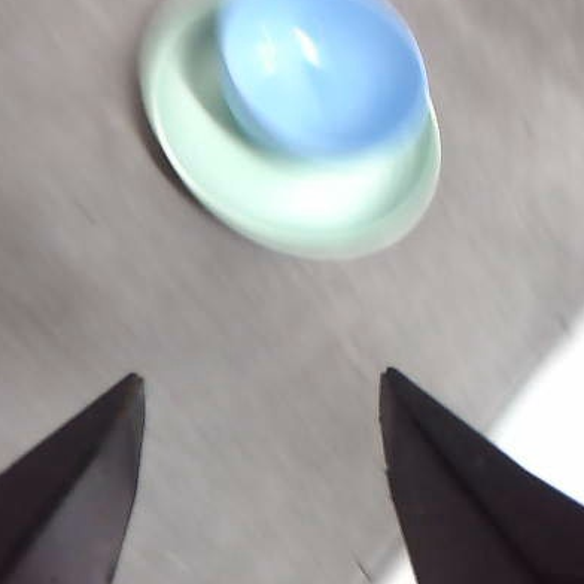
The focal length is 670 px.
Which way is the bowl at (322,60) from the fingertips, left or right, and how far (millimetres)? 39 millimetres to the right or so.
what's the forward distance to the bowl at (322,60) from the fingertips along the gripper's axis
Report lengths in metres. Roughly 0.372 metres.
